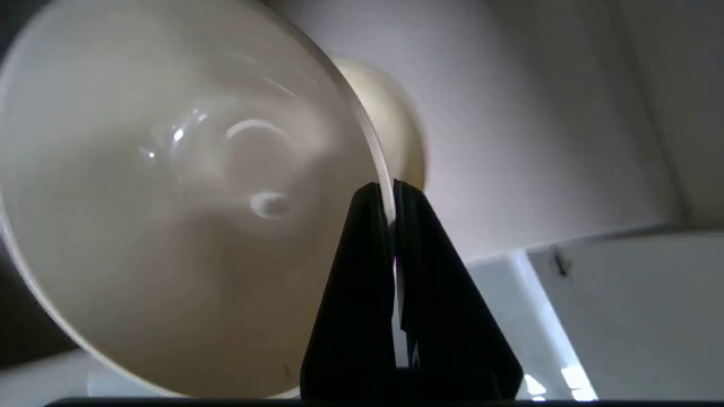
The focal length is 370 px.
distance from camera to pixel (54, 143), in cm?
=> 15.9 cm
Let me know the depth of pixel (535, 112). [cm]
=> 22.3 cm
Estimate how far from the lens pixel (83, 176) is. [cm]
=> 17.0 cm
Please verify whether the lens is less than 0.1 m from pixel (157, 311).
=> no
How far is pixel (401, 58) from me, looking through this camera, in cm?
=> 22.7 cm
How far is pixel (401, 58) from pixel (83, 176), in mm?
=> 180 mm
